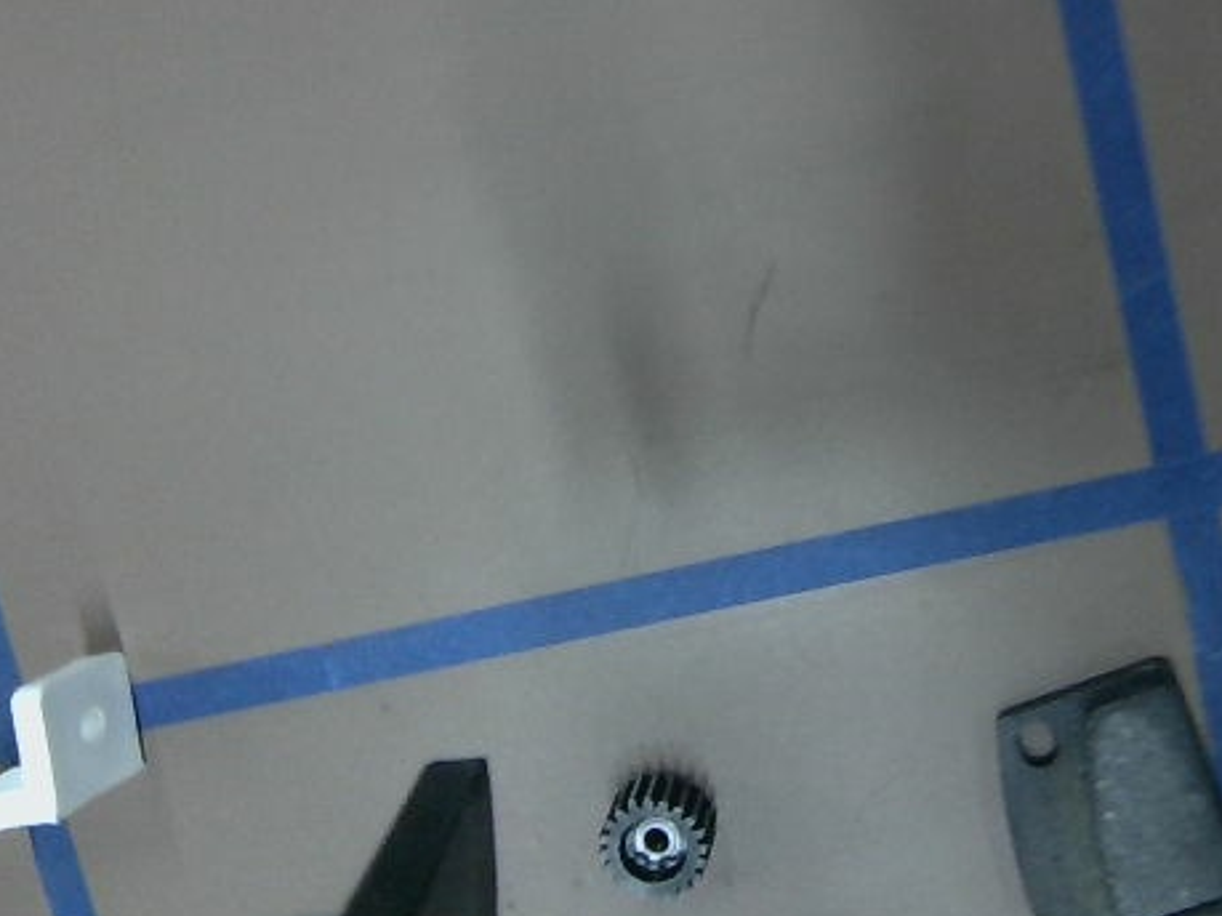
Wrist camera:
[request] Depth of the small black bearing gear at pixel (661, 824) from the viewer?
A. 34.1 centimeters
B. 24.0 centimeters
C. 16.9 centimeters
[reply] B
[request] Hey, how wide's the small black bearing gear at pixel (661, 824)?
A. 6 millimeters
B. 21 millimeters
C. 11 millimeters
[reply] B
